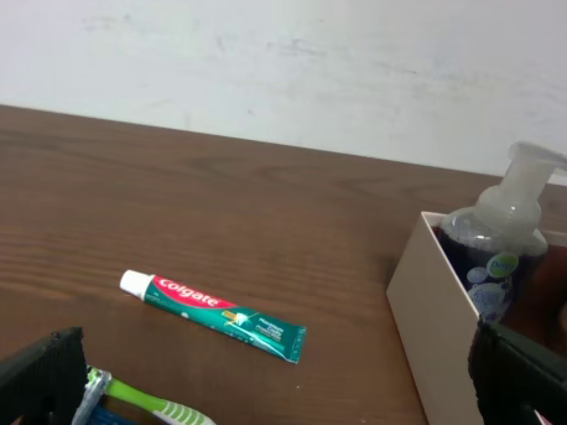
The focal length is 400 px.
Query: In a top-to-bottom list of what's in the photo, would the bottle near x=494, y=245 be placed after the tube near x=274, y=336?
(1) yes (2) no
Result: (2)
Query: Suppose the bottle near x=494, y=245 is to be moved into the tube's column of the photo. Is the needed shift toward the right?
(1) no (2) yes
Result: (1)
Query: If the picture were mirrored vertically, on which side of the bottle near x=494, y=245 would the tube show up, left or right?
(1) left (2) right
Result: (1)
